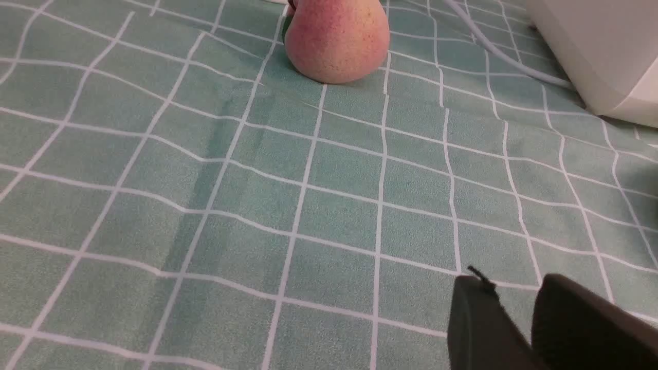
the point at x=605, y=284 depth estimate ... 283 mm
sensor-to-point at x=188, y=266 distance ... 211 mm
range to the point at x=444, y=38 ... 452 mm
the point at x=394, y=177 observed depth ... 295 mm
